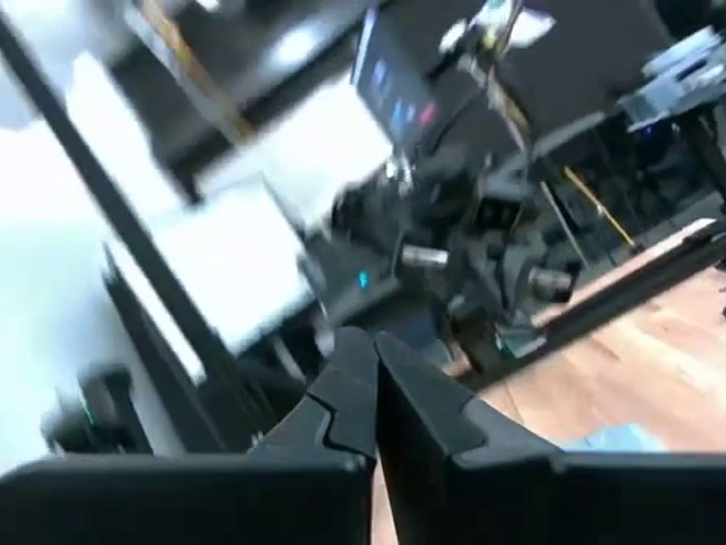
Where along the depth axis is the point at (259, 71), counting from the camera? 3.05 m
Seen from the camera, which is farther off, the point at (345, 102) or the point at (11, 194)? the point at (345, 102)
How much is the distance from the point at (257, 164) to the point at (11, 194)? 1.44 m
